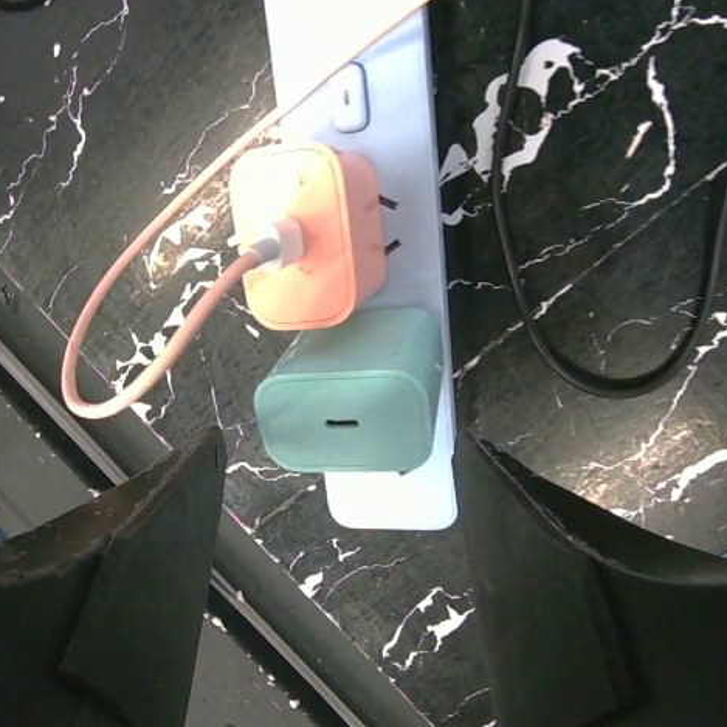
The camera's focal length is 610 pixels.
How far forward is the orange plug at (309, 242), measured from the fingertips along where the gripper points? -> It's 2.8 centimetres.
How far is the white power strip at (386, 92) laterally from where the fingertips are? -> 1.3 centimetres to the right, approximately.
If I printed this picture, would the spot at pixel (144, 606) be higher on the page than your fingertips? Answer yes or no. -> No.
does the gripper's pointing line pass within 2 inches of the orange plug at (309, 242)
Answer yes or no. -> yes
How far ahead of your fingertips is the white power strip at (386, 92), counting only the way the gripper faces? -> Close to 8.2 centimetres.
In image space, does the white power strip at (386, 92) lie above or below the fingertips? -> In the image, the white power strip at (386, 92) is above the fingertips.
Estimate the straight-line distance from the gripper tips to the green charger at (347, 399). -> It measures 1.3 centimetres.
